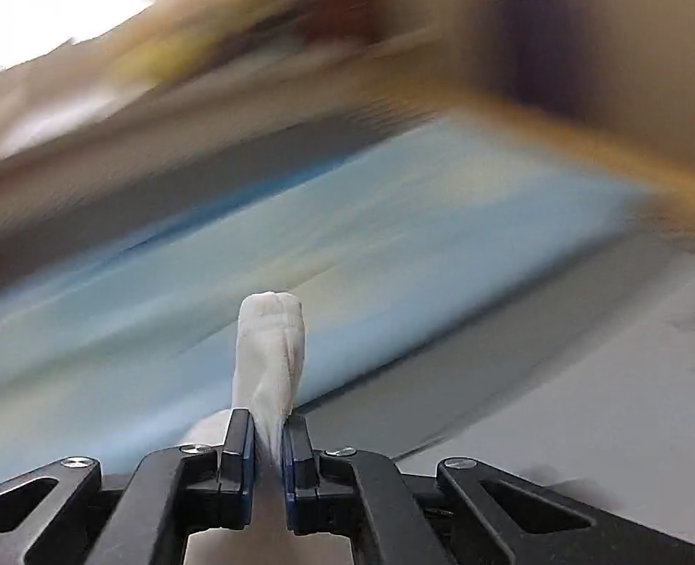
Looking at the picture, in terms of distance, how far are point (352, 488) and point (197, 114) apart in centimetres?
101.3

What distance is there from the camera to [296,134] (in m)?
1.037

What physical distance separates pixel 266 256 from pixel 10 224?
2.069 feet

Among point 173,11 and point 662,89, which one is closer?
point 662,89

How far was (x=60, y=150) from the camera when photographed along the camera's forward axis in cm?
89.5

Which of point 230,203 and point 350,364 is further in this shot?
point 230,203

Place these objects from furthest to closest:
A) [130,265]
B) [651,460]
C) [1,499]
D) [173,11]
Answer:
[173,11], [130,265], [651,460], [1,499]

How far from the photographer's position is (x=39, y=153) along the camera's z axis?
34.52 inches

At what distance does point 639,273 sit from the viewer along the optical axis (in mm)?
510

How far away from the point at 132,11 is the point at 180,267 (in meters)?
0.791

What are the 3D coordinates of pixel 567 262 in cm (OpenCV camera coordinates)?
(23.0, -2.1, 53.8)

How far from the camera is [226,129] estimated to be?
3.378ft

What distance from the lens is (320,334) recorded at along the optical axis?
483 mm

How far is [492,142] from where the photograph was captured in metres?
0.720

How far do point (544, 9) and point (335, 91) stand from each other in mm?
465

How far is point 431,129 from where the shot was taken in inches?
29.84

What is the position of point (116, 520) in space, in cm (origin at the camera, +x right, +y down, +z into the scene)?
(-3.2, 3.4, 6.7)

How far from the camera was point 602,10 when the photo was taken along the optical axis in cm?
87.4

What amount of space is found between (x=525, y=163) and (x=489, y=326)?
10.91 inches

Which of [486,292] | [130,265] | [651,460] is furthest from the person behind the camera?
[130,265]

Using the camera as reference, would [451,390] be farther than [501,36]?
No

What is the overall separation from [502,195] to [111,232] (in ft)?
1.880

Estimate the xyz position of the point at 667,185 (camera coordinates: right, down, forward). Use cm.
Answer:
(39.1, -11.8, 57.3)
